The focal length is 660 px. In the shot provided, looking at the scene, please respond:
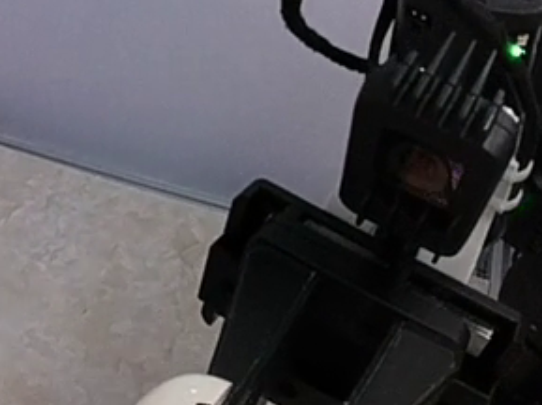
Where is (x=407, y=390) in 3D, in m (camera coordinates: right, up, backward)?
(0.035, -0.049, -0.166)

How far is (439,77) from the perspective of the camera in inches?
5.22

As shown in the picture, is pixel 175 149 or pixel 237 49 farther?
pixel 175 149

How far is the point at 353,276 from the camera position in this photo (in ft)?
0.618

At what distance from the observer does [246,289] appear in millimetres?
181

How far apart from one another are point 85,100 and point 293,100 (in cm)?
26.7

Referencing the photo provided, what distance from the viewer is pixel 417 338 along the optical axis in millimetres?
176

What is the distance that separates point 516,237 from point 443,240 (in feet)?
0.536

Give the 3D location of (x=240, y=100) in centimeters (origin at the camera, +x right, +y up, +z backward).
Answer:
(-3.2, 11.0, -70.8)

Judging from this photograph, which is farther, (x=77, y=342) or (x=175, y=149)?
(x=175, y=149)

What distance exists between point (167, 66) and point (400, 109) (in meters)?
0.614

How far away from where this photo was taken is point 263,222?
0.215 m

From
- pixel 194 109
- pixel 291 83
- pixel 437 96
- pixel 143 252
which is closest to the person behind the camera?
pixel 437 96

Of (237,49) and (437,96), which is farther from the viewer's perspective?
(237,49)

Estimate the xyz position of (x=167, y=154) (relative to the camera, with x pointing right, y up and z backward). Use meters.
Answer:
(-0.123, 0.056, -0.783)

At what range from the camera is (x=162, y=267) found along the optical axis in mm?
620

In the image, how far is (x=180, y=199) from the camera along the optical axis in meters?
0.710

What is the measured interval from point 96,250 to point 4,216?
0.377 ft

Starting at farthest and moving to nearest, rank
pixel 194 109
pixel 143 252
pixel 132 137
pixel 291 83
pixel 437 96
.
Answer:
pixel 132 137 → pixel 194 109 → pixel 291 83 → pixel 143 252 → pixel 437 96

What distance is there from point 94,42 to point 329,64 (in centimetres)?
27.8

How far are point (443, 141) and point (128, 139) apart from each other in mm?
692

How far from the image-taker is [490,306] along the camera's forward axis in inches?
7.61

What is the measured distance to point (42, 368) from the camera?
0.507 metres
